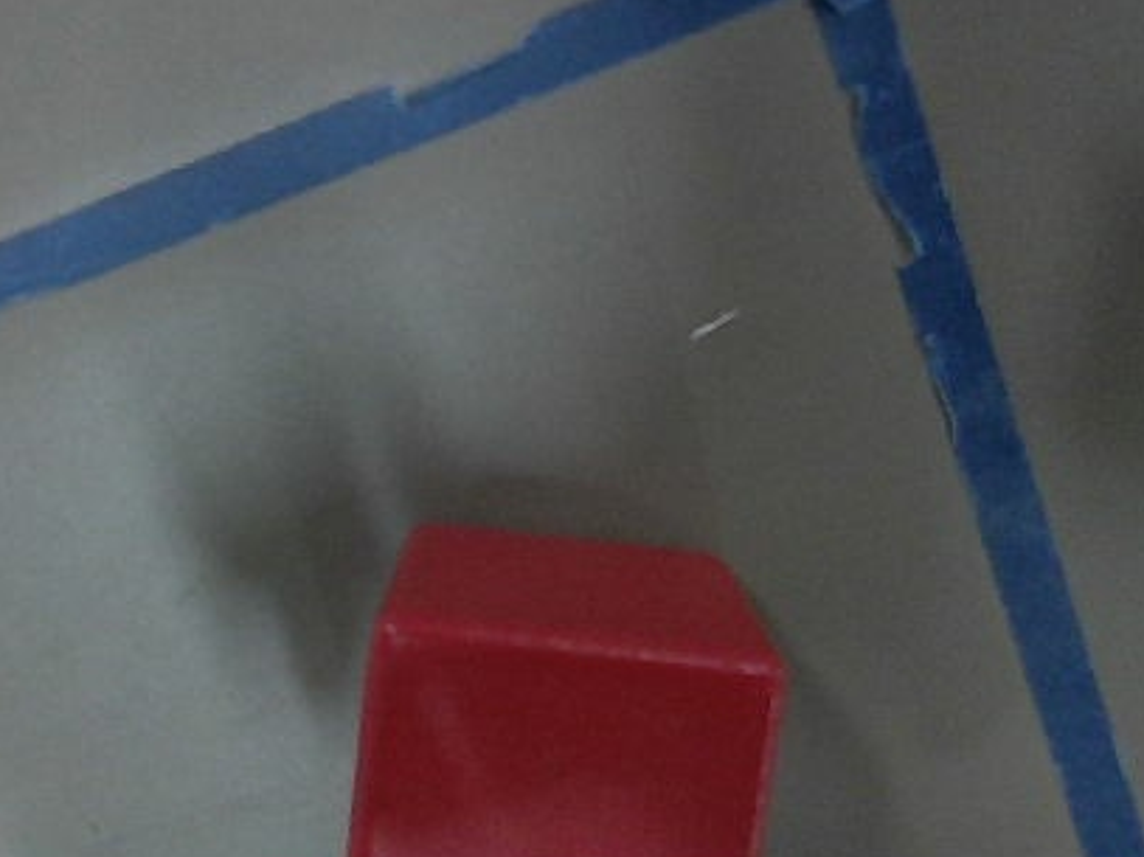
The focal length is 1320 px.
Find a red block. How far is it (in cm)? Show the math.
Location: (569, 729)
Endpoints: (361, 749), (766, 800)
Size in the image = sqrt((766 - 361)^2 + (800 - 749)^2) = 408 px
True size: about 4.8 cm
Distance = focal length * true size / size in the image = 1320 * 4.8 / 408 = 15.5 cm
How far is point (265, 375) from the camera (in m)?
0.197
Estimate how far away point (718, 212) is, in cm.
18.8
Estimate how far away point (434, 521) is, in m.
0.201
